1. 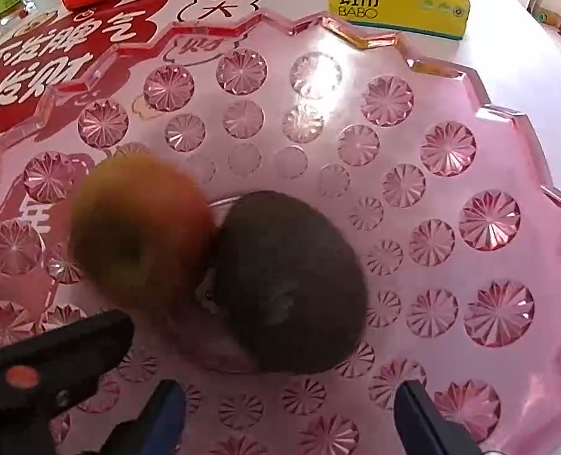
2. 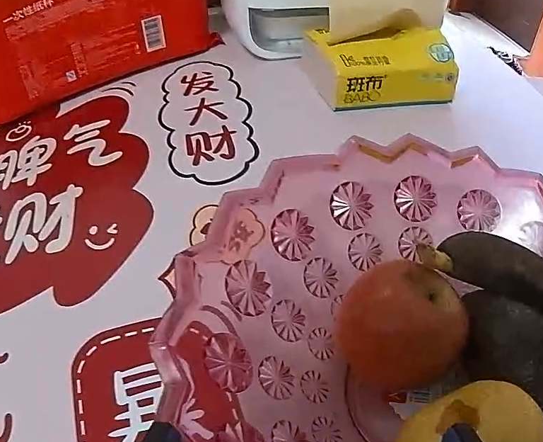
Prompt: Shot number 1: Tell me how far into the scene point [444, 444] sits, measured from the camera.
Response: 2.8 inches

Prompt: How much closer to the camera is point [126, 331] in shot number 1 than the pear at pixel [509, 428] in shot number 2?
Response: 1.5 inches

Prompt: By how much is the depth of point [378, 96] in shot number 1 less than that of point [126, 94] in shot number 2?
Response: 10.1 inches

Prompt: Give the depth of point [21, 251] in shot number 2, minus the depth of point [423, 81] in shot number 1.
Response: 5.0 inches

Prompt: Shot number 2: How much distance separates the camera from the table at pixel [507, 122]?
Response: 16.2 inches

